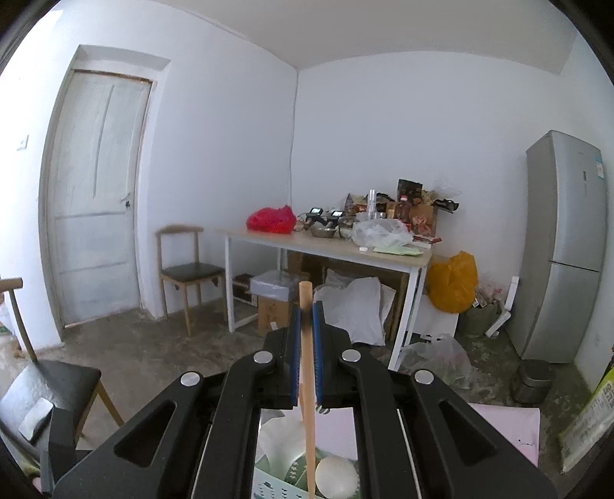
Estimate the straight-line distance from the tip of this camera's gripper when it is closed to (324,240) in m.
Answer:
1.070

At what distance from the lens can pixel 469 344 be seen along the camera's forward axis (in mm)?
1354

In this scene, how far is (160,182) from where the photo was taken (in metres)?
1.448

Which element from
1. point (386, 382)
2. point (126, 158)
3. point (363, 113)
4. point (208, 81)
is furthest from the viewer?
point (363, 113)

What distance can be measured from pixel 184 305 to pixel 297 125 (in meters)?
2.285

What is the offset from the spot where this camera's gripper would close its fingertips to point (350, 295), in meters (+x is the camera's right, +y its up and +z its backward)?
(0.301, -0.233, -1.364)

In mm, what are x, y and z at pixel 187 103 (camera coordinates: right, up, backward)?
(-941, 1205, -1443)

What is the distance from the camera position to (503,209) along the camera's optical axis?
143.3 centimetres

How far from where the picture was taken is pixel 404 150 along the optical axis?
188.4 cm

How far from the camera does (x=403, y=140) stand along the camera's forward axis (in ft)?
6.141

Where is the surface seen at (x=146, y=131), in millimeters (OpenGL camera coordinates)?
(-1223, 947, -1339)

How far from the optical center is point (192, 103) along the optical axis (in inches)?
58.39

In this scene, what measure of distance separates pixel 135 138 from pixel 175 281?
121.3cm

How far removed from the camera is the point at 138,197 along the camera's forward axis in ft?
4.695

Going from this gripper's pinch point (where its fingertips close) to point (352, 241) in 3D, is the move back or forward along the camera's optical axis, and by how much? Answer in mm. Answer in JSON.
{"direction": "forward", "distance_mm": 1033}

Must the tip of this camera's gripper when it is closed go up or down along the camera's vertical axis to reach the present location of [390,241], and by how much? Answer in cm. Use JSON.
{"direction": "up", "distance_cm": 8.7}

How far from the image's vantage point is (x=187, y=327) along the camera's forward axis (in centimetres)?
138.4

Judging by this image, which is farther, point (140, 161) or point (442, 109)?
point (442, 109)

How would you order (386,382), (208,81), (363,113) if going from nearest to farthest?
(386,382)
(208,81)
(363,113)

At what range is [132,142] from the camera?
53.40 inches

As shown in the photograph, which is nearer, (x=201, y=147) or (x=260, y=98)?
(x=201, y=147)

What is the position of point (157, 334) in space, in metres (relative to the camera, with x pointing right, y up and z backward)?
(-1.012, -0.558, -1.334)

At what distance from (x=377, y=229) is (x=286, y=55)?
2.544 meters

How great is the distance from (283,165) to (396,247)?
1969 mm

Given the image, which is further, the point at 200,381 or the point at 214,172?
the point at 214,172

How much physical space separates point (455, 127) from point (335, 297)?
1.823 meters

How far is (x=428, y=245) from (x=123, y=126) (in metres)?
2.294
